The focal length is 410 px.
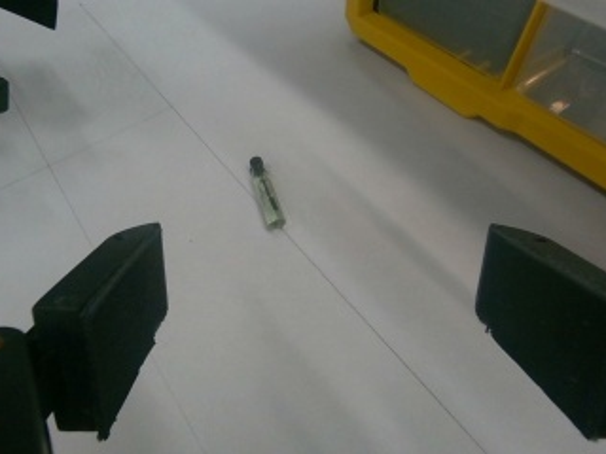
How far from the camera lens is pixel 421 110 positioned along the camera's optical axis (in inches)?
11.33

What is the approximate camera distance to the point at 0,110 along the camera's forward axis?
21.4 cm

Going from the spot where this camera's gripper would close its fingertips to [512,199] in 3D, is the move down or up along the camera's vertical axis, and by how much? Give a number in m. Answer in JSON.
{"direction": "up", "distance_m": 0.022}

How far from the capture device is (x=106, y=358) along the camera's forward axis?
6.7 centimetres

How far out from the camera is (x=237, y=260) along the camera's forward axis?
223 mm

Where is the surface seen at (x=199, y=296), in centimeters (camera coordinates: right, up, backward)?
(-5.4, -3.6, -21.2)

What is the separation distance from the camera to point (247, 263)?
222 millimetres

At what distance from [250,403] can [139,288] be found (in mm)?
124

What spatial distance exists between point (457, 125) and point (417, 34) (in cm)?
7.3

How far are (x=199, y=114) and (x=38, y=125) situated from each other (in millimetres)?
116

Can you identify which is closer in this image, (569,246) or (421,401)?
(421,401)

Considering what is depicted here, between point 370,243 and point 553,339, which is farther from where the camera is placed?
point 370,243

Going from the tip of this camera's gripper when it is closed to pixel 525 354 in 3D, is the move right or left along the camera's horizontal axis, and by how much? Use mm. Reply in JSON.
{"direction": "right", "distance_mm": 42}

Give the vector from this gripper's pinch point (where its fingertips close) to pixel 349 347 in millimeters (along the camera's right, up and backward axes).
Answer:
(18, -51, -84)

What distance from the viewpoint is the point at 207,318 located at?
20.5 centimetres

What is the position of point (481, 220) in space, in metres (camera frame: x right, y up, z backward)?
(0.100, 0.004, -0.235)

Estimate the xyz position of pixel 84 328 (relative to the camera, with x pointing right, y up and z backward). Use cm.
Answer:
(-3.4, -1.6, -6.2)

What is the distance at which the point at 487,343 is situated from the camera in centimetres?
19.6

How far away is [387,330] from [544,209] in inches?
4.71

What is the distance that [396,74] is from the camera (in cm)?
31.1

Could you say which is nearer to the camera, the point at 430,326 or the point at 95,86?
the point at 430,326

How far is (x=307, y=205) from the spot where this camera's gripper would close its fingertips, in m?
0.132

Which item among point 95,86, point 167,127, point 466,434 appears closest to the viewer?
point 466,434

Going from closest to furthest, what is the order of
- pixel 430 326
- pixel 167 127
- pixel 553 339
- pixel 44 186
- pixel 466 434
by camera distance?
pixel 553 339 → pixel 466 434 → pixel 430 326 → pixel 44 186 → pixel 167 127

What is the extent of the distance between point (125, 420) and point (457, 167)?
22.7 centimetres

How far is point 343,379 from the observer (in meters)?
0.188
